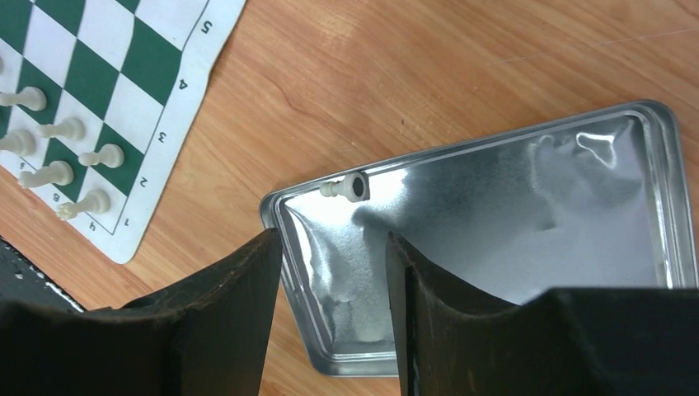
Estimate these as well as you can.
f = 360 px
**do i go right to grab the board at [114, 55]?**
No

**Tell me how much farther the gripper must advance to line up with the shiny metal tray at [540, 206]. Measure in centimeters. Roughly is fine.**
2 cm

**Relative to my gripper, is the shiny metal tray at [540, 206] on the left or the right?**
Right

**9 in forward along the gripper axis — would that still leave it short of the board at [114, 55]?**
No

